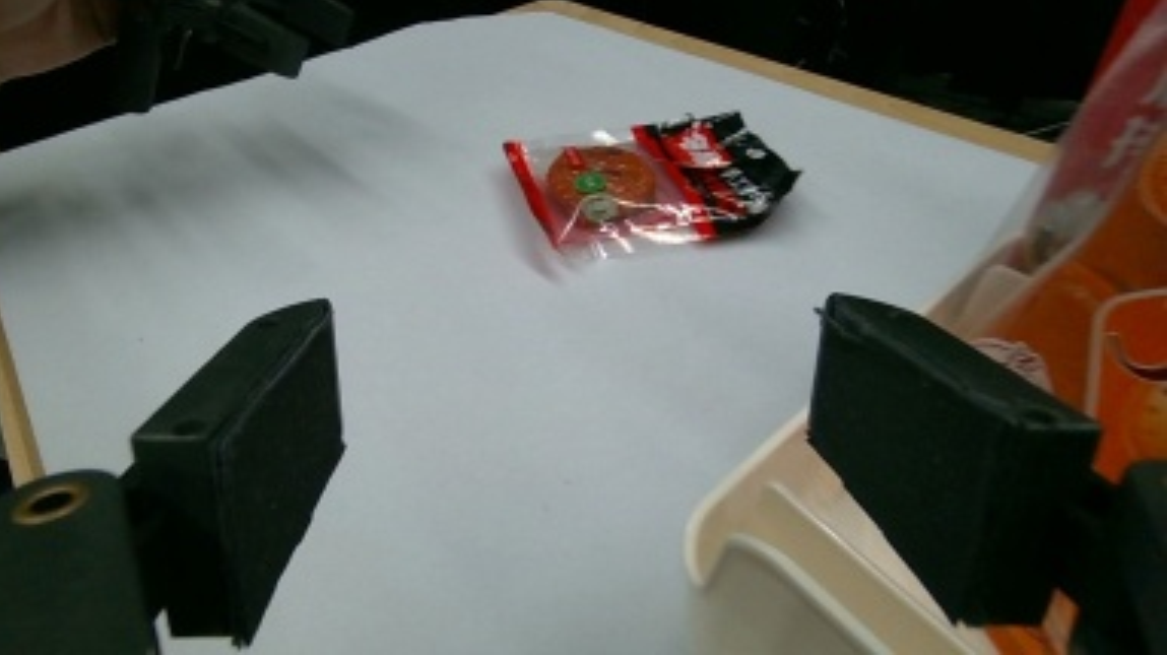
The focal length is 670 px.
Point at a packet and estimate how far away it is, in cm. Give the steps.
Location: (665, 184)
Endpoints: (529, 203), (792, 167)
Size in pixels = sqrt((792 - 529)**2 + (203 - 167)**2) = 265 px
True size ~ 14.7 cm
Distance = focal length * true size / size in pixels = 670 * 14.7 / 265 = 37.2 cm
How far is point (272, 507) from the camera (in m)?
0.07
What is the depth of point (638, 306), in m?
0.32
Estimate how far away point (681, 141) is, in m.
0.41
